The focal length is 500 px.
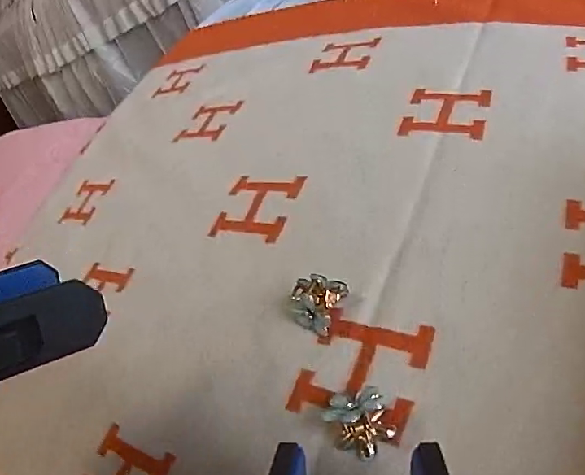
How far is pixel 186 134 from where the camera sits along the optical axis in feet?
1.16

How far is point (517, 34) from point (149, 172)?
261 millimetres

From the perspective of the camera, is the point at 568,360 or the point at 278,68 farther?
the point at 278,68

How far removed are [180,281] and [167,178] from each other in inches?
3.94

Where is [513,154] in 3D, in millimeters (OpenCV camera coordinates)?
(99, -41, 210)

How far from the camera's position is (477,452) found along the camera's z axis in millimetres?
134

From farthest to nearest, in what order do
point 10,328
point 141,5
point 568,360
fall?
point 141,5 → point 568,360 → point 10,328

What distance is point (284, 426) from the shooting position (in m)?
0.17

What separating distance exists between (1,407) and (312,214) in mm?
219

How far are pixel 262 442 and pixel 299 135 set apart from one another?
0.589 feet

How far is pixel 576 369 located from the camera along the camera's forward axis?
0.447ft

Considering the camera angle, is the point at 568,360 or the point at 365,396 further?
the point at 365,396

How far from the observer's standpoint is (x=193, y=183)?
303 millimetres

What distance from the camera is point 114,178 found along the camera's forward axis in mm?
361

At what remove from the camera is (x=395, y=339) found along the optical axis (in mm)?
173

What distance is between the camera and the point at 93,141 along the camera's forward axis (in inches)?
17.16

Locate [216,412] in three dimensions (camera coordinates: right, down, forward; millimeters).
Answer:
(-31, 67, 185)

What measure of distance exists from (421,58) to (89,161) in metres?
0.28

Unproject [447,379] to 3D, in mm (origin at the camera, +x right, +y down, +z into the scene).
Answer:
(51, 47, 154)

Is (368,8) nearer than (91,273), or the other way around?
(91,273)

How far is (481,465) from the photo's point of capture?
0.13 metres

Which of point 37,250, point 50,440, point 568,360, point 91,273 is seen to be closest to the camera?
point 568,360

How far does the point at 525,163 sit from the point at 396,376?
0.11 metres
